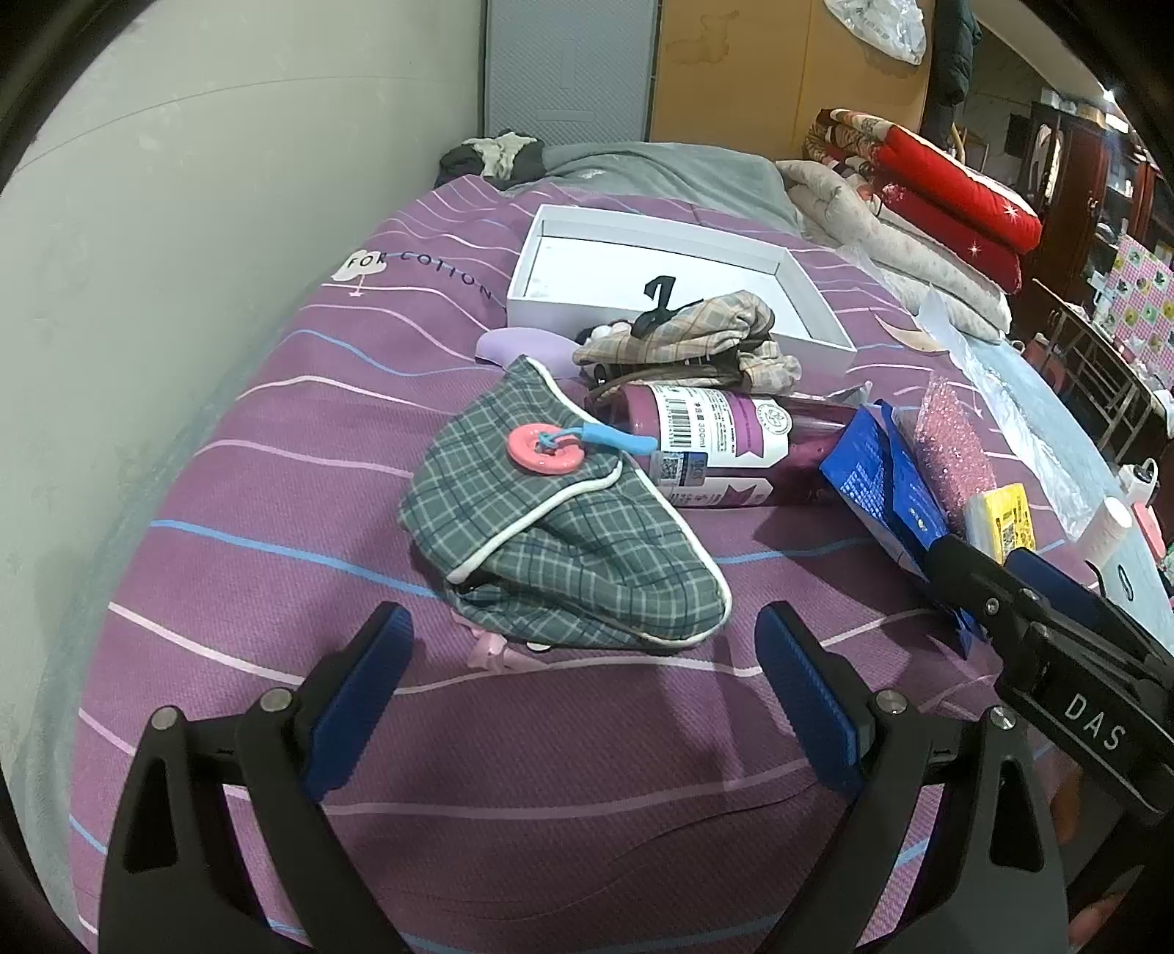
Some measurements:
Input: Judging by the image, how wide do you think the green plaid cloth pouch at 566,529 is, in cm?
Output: Approximately 7.3 centimeters.
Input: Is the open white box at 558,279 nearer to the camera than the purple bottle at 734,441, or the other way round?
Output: The purple bottle.
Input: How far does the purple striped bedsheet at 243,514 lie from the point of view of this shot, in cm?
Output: Approximately 13.6 centimeters.
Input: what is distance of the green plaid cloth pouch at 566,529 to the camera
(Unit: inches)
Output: Approximately 4.9 inches.
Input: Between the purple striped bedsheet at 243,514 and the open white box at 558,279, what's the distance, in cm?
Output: Approximately 31.4 centimeters.
